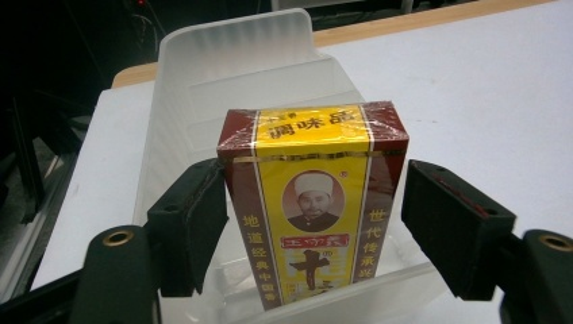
Check whether the spot at (254, 29) lies at a greater depth than the spot at (188, 124).
yes
Check whether the spot at (189, 150) lies at a greater depth than the spot at (327, 224).
yes
Check whether the spot at (410, 250) lies at a greater depth than the spot at (354, 224).
yes
The spot at (327, 224) is how far from the spot at (25, 200)?
around 56.9 inches
How much is the distance from the spot at (254, 29) to the spot at (189, 150)?
around 4.8 inches
